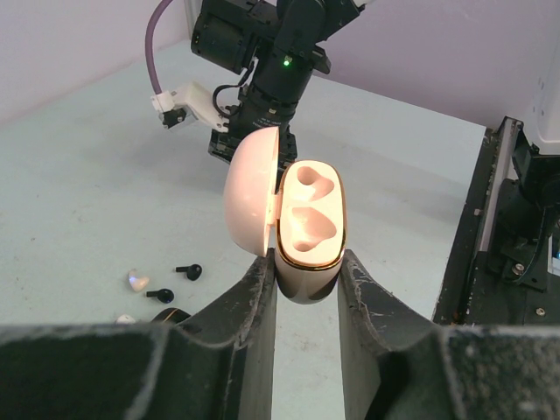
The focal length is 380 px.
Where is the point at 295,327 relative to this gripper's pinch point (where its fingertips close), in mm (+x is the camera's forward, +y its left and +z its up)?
(242, -4, -104)

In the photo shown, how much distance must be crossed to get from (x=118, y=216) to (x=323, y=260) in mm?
443

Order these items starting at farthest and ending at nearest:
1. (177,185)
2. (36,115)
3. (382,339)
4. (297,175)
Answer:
(36,115), (177,185), (297,175), (382,339)

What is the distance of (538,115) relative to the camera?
1.186 feet

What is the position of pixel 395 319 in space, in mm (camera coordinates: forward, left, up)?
(78, -25, -24)

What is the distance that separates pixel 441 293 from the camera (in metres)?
0.424

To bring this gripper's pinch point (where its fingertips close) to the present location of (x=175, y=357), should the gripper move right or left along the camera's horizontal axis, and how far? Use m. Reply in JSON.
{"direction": "left", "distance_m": 0.024}

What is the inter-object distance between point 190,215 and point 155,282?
105 mm

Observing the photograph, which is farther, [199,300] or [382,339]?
[199,300]

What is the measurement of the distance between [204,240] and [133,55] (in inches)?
21.03

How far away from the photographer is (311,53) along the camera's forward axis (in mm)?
357

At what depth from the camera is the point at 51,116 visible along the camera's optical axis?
0.660 metres

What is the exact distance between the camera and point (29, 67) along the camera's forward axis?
2.139 ft

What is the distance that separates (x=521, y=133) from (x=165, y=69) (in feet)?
2.198

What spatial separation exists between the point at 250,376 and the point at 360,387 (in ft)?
0.081

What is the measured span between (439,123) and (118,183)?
1.813ft

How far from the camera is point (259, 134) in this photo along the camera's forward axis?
13.0 cm

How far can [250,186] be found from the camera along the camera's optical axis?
0.365ft

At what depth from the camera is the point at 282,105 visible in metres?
0.399

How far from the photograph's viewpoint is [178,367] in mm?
42

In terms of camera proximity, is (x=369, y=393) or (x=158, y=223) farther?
(x=158, y=223)

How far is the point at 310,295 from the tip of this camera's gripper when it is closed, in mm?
27

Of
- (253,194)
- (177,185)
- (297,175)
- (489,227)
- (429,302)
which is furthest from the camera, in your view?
(177,185)

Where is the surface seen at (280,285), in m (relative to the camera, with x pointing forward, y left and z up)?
(0.128, 0.000, -0.026)

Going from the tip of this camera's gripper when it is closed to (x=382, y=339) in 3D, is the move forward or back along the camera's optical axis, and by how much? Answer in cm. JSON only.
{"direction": "back", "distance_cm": 8.6}

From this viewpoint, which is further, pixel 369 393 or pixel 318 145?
pixel 318 145

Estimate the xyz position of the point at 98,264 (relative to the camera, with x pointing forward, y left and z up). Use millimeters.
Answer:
(447, 204, -62)
